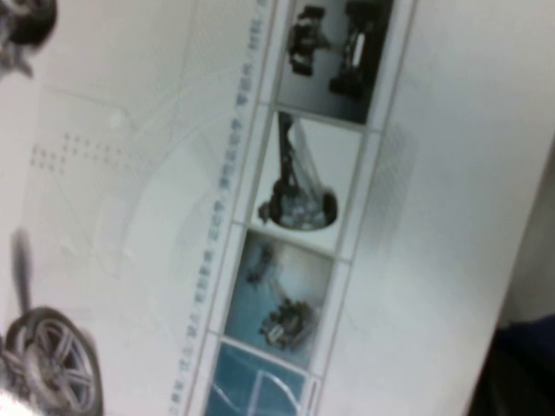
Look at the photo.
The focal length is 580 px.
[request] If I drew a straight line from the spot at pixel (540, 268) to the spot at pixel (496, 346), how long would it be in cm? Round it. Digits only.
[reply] 2
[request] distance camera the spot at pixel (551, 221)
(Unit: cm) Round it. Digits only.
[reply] 12
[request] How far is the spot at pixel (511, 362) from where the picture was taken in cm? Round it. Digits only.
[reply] 10
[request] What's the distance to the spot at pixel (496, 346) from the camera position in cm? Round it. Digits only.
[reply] 11
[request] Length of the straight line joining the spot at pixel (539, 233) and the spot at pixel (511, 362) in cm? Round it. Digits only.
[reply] 3
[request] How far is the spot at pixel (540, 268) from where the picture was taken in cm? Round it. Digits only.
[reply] 12
